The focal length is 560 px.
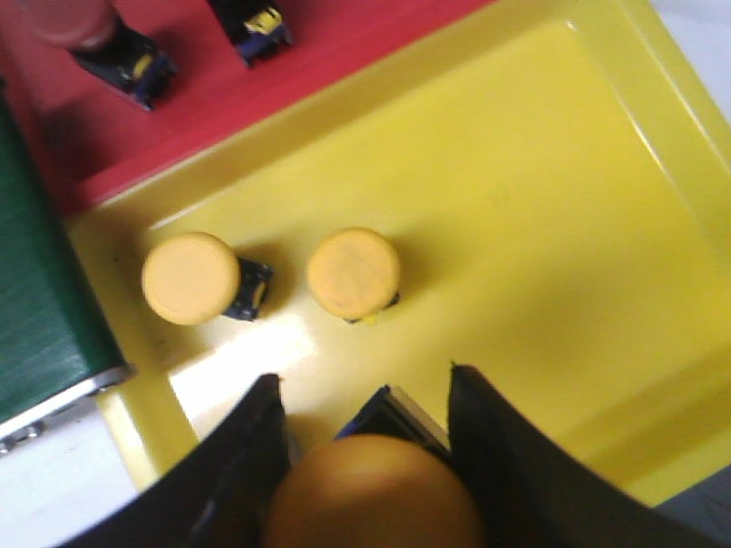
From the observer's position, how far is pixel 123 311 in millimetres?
285

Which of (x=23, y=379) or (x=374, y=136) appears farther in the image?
(x=374, y=136)

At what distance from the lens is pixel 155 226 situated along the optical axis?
0.301 m

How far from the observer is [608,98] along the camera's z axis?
12.11 inches

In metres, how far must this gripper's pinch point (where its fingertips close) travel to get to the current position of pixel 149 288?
0.141

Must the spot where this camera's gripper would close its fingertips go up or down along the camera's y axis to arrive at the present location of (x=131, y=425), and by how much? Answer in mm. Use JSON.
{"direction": "down", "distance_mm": 45}

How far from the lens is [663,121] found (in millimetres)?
295

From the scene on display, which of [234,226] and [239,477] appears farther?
[234,226]

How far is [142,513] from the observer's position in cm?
6.9

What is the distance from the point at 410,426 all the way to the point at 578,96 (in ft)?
0.773

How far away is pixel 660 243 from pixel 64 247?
288 mm

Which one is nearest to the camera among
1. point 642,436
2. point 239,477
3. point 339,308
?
point 239,477

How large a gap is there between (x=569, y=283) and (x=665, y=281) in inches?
1.92

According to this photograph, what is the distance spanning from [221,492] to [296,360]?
0.224 m

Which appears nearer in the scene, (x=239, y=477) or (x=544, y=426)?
(x=239, y=477)

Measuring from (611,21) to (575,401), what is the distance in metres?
0.200

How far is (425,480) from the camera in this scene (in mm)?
91

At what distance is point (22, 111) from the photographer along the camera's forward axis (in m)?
0.296

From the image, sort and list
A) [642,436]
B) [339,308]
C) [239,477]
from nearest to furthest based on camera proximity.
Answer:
[239,477] < [339,308] < [642,436]

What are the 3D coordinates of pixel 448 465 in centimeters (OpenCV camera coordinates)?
(1.7, 4.0, 11.2)

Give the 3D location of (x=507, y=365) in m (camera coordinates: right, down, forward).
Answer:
(0.075, 0.054, 0.290)

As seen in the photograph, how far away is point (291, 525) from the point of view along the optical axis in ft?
0.288

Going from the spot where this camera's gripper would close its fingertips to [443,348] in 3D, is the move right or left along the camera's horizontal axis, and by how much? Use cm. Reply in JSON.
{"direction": "right", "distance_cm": 3.9}

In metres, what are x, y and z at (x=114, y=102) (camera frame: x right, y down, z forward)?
(-0.135, -0.086, 0.309)

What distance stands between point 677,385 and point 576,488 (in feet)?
0.835

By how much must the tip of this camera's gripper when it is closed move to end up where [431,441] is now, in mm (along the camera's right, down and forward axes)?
(13, 11, 18)

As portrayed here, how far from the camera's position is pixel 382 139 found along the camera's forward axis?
30.7 centimetres
